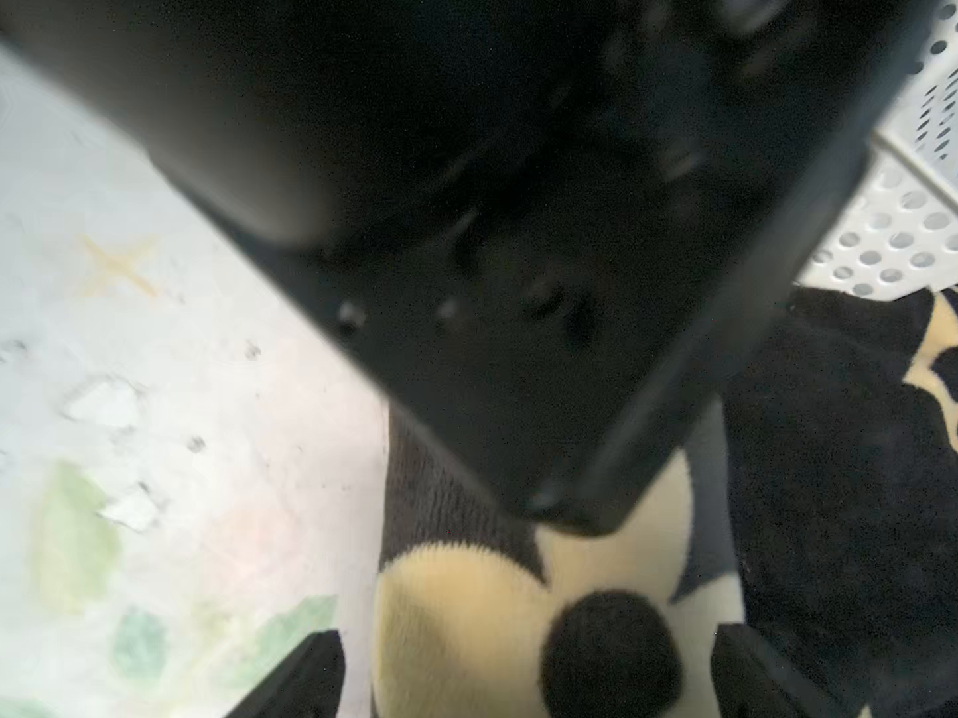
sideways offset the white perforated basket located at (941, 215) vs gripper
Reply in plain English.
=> For the fingers to line up with the white perforated basket located at (941, 215), the hand should shift 19.3 cm right.
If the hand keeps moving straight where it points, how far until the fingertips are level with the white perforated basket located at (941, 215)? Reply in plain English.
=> Along where the gripper points, the separation between its tips and the white perforated basket located at (941, 215) is 15.3 cm.
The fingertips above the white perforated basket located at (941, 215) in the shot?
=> No.
